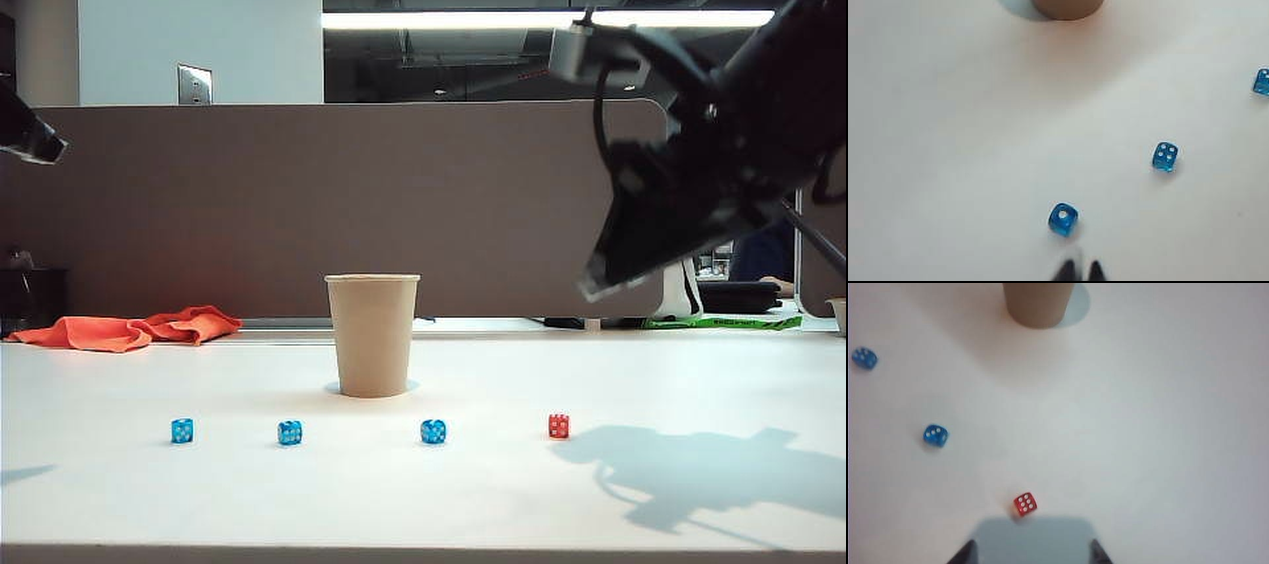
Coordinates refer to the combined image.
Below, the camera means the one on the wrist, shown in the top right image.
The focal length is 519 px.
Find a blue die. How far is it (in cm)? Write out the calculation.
Position in the image: (1060, 219)
Opposite edges: (1057, 233), (1069, 205)
Apparent span = sqrt((1069 - 1057)^2 + (233 - 205)^2) = 30 px
Physical span ≈ 1.5 cm
Distance = focal length * physical span / apparent span = 519 * 1.5 / 30 = 25.9 cm
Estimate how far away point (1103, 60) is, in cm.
32.9
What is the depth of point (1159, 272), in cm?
25.3
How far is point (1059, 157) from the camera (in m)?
0.29
